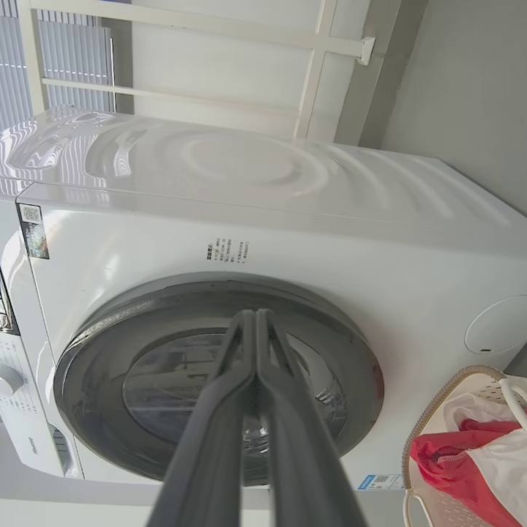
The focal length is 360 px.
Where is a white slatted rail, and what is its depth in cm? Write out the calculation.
Location: (318, 41)
Edge pixels: (26, 69), (321, 69)
Span in pixels = 321 − 26 = 295 px
Real span ≈ 87.4 cm
Depth = focal length × real span / span in pixels = 360 × 87.4 / 295 = 106.7 cm
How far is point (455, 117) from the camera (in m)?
0.773
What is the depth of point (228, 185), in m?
0.491
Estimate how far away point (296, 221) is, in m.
0.425
